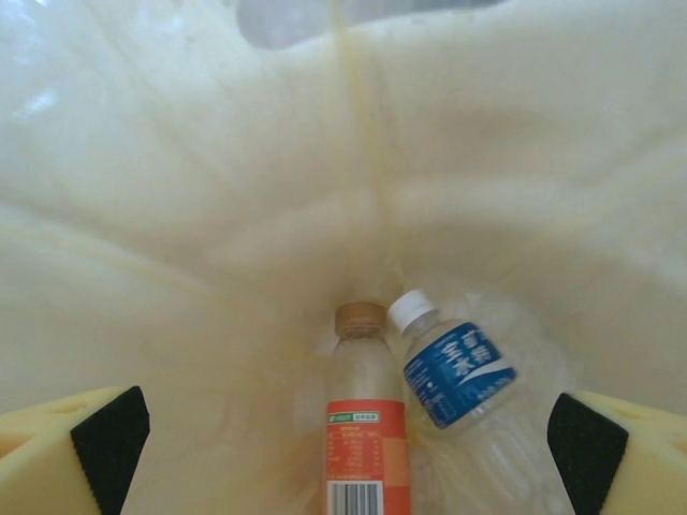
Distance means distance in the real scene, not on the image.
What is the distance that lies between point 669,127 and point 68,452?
18.0 centimetres

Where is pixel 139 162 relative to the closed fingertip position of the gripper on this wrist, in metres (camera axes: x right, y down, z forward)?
(-0.069, -0.066, 0.047)

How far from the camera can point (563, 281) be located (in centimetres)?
23.9

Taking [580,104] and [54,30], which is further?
[580,104]

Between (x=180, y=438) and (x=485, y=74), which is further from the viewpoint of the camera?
(x=180, y=438)

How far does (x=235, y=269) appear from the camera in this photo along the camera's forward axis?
20.6 cm

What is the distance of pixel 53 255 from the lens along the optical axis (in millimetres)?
134

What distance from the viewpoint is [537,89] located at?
0.493 feet

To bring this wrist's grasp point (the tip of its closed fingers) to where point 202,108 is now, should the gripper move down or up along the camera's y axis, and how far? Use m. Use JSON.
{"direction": "up", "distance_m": 0.083}

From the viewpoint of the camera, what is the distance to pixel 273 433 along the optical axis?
29.1 centimetres

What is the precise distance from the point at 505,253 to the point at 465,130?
103 millimetres

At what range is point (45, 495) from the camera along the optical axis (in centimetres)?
6.5

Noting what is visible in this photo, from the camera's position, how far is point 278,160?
0.173 meters

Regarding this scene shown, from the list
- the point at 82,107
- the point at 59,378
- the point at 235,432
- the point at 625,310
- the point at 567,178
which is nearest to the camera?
the point at 82,107

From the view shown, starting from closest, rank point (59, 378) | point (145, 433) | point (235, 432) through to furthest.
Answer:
point (145, 433), point (59, 378), point (235, 432)

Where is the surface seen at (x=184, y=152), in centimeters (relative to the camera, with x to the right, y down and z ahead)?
(-5.6, -3.7, 14.9)

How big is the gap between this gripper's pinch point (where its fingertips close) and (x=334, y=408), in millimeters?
203

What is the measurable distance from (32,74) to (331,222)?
0.456 ft

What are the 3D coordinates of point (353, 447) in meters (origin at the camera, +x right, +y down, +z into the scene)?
(0.008, 0.121, 0.267)

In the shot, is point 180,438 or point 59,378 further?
point 180,438

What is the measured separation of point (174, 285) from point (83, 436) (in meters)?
0.115

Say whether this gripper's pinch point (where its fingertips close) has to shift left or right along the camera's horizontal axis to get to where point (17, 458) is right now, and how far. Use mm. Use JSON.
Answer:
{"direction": "left", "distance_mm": 49}

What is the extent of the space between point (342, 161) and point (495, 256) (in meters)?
0.129

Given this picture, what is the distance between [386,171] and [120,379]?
149mm

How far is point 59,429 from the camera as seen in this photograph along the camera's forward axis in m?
0.070

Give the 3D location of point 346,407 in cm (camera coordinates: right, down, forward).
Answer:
(0.3, 10.0, 28.2)

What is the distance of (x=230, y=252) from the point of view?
0.197 metres
